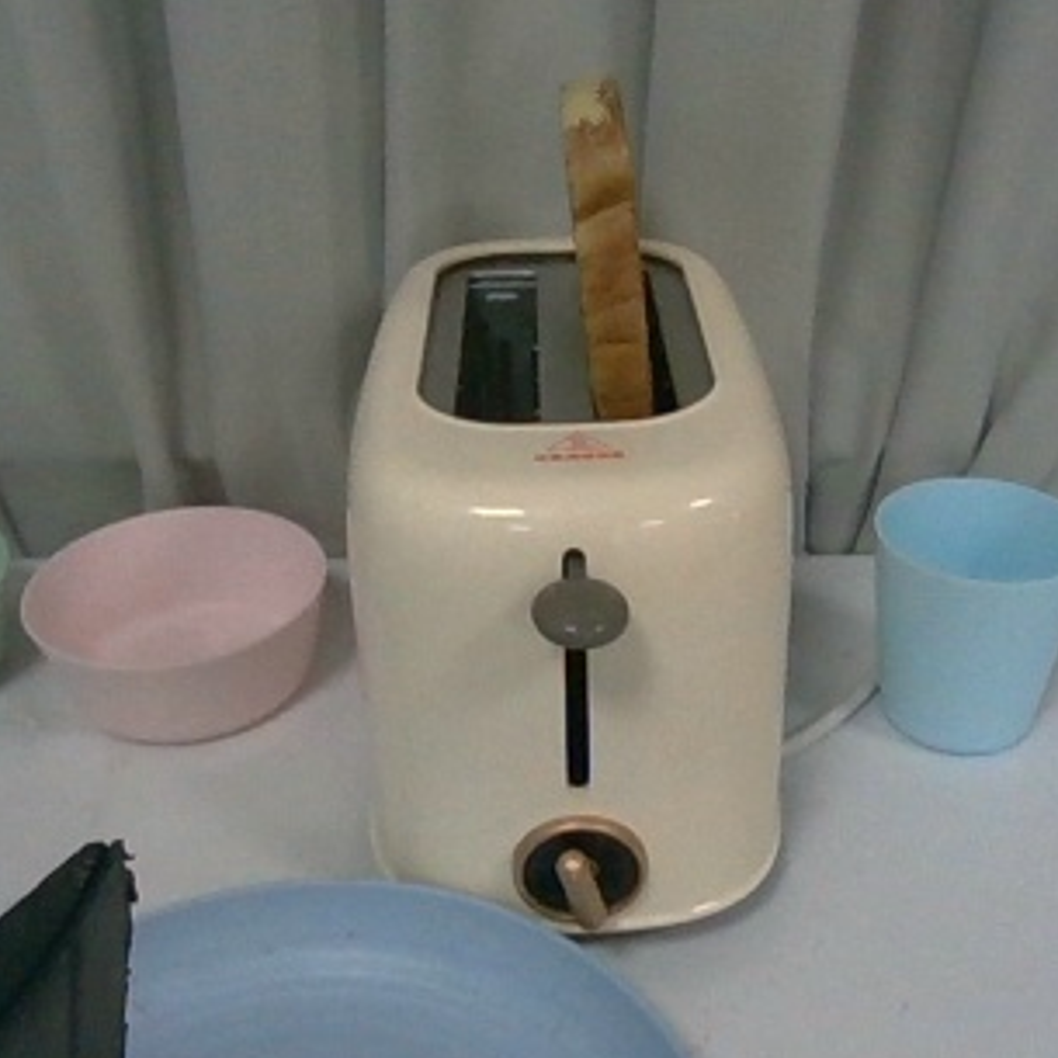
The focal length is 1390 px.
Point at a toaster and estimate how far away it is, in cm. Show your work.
Location: (574, 577)
Opposite edges: (352, 586), (789, 586)
Span in pixels = 789 - 352 = 437 px
Physical span ≈ 12.3 cm
Depth = focal length × physical span / span in pixels = 1390 × 12.3 / 437 = 39.1 cm
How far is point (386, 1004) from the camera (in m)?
0.413
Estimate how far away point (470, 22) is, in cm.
49.3
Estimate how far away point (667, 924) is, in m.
0.426
